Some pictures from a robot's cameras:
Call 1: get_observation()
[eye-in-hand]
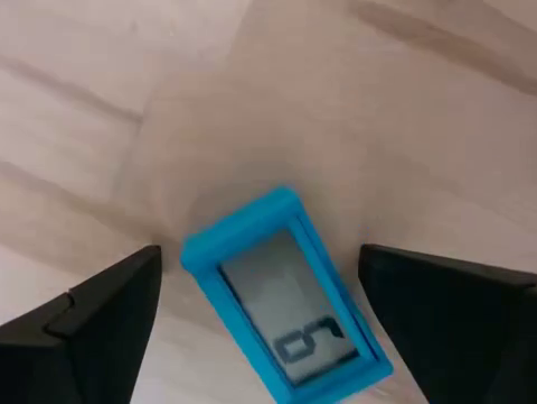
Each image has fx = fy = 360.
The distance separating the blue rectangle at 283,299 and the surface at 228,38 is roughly 73 millimetres.
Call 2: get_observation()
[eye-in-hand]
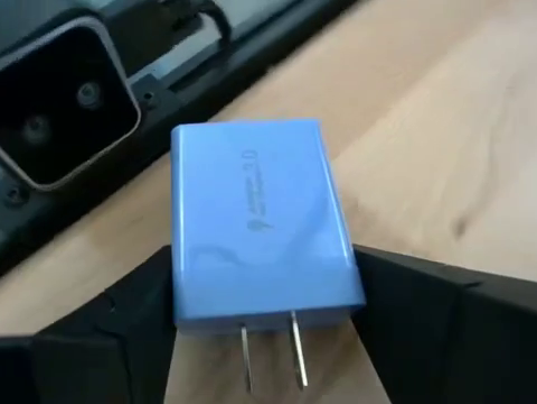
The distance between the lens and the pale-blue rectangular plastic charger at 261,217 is 91 millimetres.
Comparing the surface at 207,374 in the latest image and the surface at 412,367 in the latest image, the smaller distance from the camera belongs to the surface at 412,367 in the latest image.
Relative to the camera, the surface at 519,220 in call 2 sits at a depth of 126 millimetres.
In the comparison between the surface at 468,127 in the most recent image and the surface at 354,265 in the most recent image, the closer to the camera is the surface at 354,265 in the most recent image.
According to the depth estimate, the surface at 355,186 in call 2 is 131 millimetres from the camera.
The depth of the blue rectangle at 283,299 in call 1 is 105 millimetres.
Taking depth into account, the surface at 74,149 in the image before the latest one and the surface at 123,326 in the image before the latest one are 51 millimetres apart.
